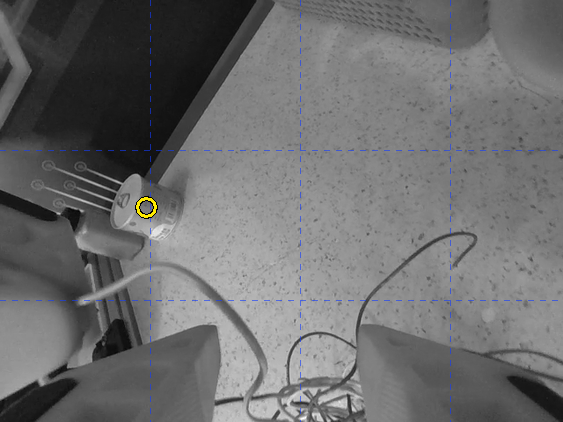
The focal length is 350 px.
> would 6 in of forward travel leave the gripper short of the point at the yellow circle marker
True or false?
true
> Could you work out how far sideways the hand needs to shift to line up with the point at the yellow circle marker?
left: 6.7 in
